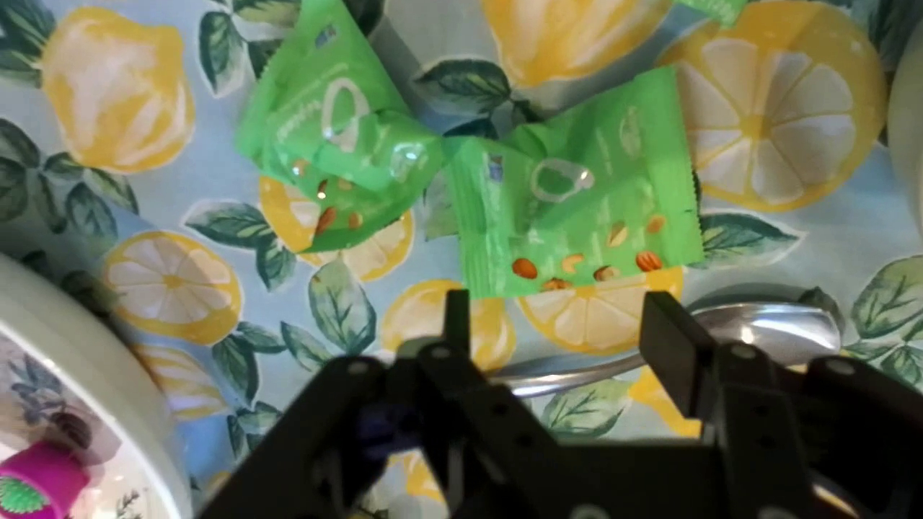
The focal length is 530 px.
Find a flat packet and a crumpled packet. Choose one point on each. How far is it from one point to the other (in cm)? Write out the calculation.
Flat packet: at (577, 194), depth ≈ 19.7 cm
Crumpled packet: at (347, 144), depth ≈ 19.1 cm
Offset across the image ≈ 8.6 cm
Depth offset = 19.7 - 19.1 = 0.6 cm
Total distance = sqrt(offset across the image^2 + depth offset^2) = sqrt(8.6^2 + 0.6^2) = 8.6 cm
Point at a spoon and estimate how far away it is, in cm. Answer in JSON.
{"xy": [771, 331], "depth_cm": 22.2}
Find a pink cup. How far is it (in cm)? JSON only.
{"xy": [61, 468], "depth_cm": 36.1}
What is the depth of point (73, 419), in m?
0.357
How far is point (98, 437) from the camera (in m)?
0.363
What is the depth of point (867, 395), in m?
0.106
